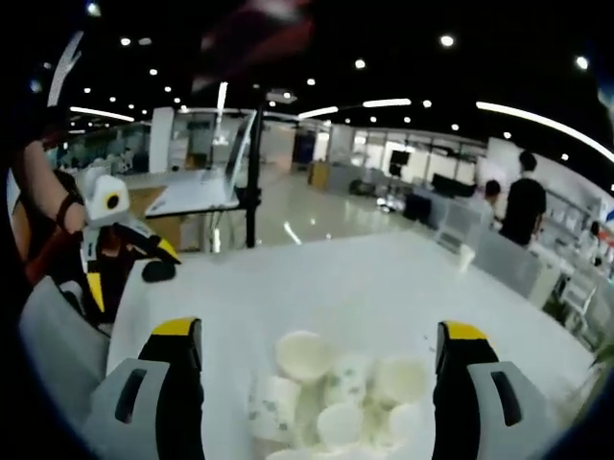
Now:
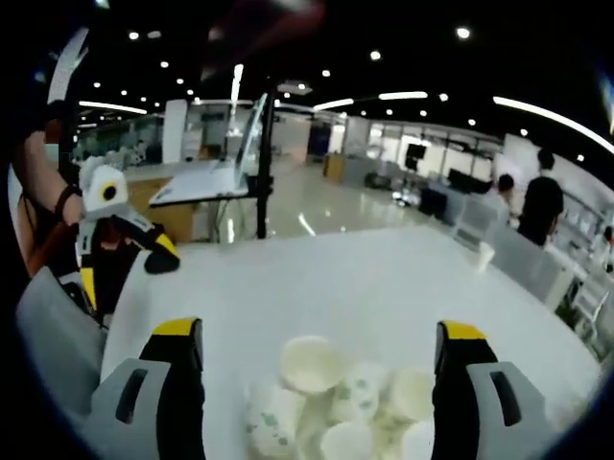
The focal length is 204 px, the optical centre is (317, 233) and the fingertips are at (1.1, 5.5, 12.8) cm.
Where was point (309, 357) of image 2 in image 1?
[303, 349]
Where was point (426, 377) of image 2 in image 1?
[408, 365]
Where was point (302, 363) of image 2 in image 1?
[297, 355]
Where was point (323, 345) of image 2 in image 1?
[315, 339]
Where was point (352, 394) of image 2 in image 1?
[342, 381]
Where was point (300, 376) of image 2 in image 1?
[295, 366]
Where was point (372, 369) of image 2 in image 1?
[360, 359]
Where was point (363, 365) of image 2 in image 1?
[351, 357]
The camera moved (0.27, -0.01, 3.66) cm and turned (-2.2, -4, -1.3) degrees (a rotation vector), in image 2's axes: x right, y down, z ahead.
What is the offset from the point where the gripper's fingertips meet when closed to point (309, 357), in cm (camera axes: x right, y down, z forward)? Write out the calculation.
In image 1: (303, 349)
Lens distortion: significant, but it mostly cancels in the depth
Without the rotation = (303, 349) rotated by (2.2, 4, 1.3) degrees = (315, 338)
Parallax in y = 338 - 357 = -19 px
Pixels from centre = 338 - 233 = 105 px
Depth = (focal length * move down - pixels from centre * move ahead) / parallax = (204 * (-0.01) - 105 * 3.66) / (-19) = (-2.04 - 384.3) / (-19) = -386.34 / (-19) = 20.3 cm
Right of the camera: about -0.9 cm
Down from the camera: about 14.3 cm
Offset = (right, down, depth) - fingertips = (-0.9, 14.3, 20.3) - (1.1, 5.5, 12.8) = (-2.0, 8.8, 7.5) cm
Between the fingers? no
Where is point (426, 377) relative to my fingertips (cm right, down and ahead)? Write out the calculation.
In image 1: (408, 365)
Lens distortion: too large to triangulate
Depth by eye: about 17.0 cm
Right of the camera: about 12.8 cm
Down from the camera: about 17.0 cm
Offset = (right, down, depth) - fingertips = (12.8, 17.0, 17.0) - (1.1, 5.5, 12.8) = (11.7, 11.5, 4.2) cm
Between the fingers? no
